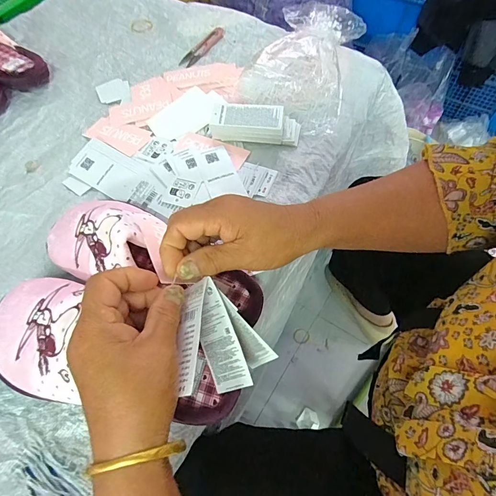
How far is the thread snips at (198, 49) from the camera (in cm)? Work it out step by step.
Edges: (180, 66), (222, 28)
Real size ≈ 9.8 cm
Size in pixels = √((222 − 180)² + (66 − 28)²) = 57 px
Focal length ≈ 340 px
Depth = focal length × real size ÷ size in pixels = 340 × 9.8 ÷ 57 = 58.5 cm
